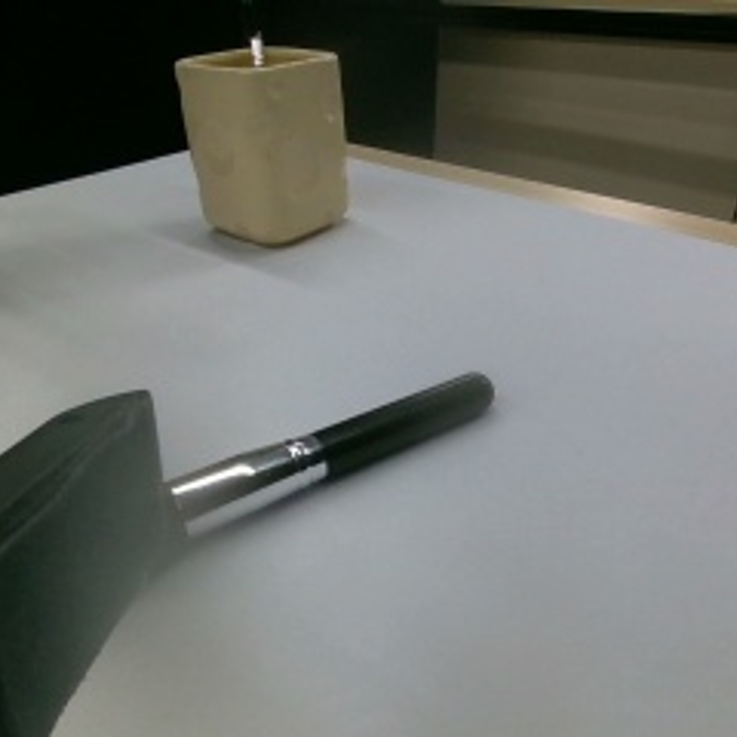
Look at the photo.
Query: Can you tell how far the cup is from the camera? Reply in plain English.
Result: It's about 15.1 inches away.
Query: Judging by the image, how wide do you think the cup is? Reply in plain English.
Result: Around 3.7 inches, I'd say.
